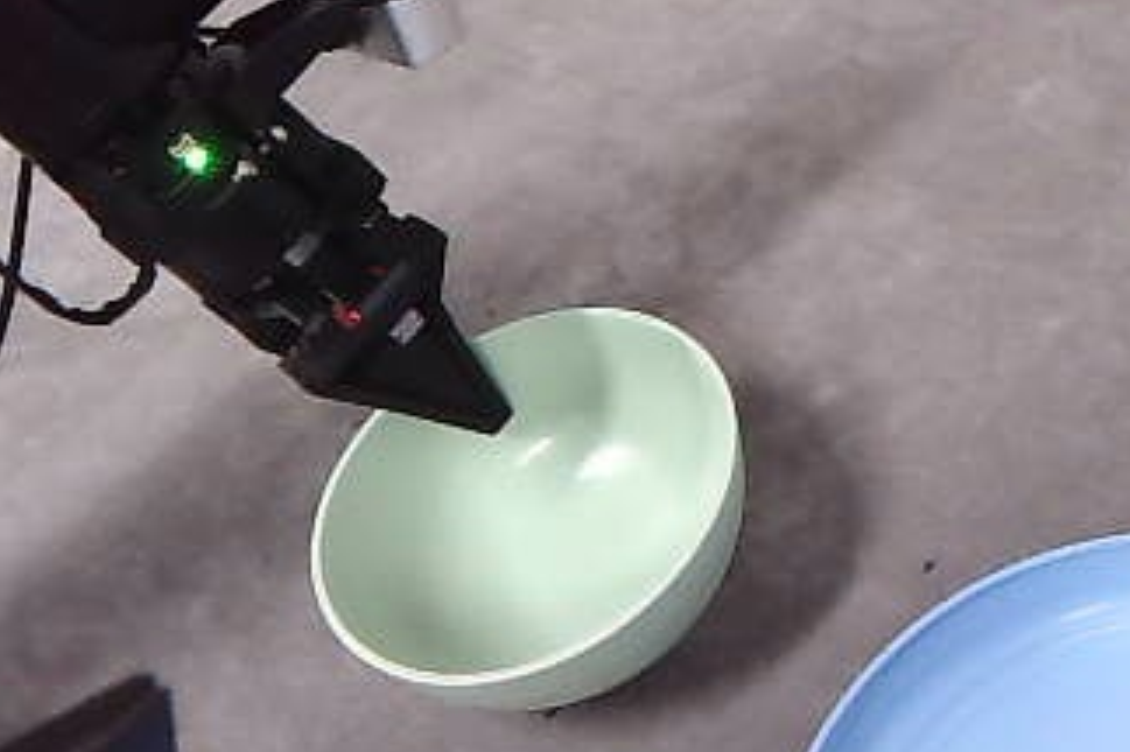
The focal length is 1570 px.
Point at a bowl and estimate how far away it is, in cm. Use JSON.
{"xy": [519, 568], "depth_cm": 51.0}
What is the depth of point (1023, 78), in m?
0.602
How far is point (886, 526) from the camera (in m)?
0.485
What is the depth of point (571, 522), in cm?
51.8
